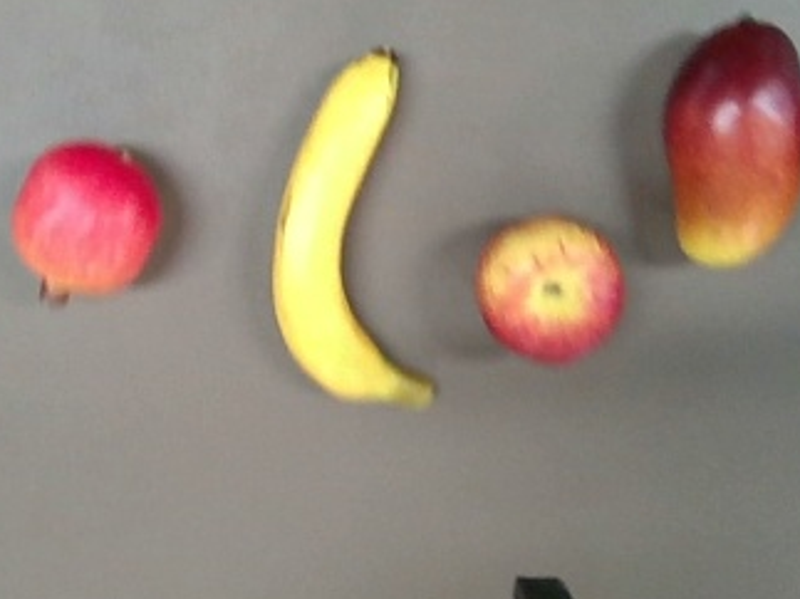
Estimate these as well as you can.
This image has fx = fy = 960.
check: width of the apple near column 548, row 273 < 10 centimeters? yes
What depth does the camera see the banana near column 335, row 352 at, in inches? 20.0 inches
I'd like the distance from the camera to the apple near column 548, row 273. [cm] 46.3 centimeters
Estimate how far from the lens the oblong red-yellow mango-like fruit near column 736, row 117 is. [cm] 45.5 centimeters
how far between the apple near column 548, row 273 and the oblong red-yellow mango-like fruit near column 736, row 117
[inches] 4.6 inches
